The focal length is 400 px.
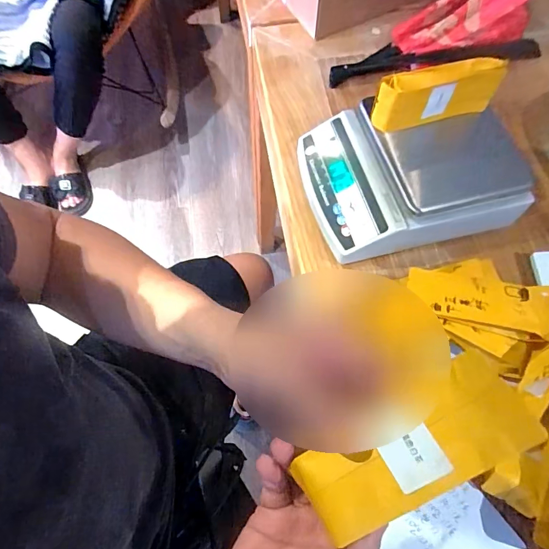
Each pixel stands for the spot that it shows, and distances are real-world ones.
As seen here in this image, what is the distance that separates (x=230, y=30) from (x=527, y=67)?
1.460 meters

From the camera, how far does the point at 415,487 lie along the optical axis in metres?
0.206

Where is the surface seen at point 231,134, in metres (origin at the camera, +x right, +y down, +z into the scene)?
(-0.167, -0.513, 1.575)

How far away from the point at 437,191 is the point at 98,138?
141.4 cm

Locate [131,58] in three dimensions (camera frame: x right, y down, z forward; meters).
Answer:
(-0.468, -0.685, 1.372)

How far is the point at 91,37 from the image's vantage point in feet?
3.673

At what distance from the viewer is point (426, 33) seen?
0.660m

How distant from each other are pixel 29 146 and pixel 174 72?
24.61 inches

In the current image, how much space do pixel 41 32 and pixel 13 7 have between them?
0.262ft

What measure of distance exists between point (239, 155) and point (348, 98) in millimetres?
958

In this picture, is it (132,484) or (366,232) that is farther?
(366,232)

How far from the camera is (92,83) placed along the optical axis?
44.89 inches

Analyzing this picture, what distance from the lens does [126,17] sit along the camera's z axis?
1190 mm

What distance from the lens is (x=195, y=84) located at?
1646 mm

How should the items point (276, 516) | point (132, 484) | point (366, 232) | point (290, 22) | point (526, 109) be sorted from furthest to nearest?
point (290, 22)
point (526, 109)
point (366, 232)
point (132, 484)
point (276, 516)

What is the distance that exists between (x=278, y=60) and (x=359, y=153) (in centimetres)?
26.1

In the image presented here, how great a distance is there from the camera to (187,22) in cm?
185.1

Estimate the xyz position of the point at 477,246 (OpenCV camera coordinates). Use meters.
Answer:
(0.261, -0.031, 0.535)

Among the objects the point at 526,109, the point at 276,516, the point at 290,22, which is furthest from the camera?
the point at 290,22

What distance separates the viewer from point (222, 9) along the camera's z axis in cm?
189.1

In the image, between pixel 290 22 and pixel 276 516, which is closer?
pixel 276 516

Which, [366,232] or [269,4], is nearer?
[366,232]

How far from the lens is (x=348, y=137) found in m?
0.538
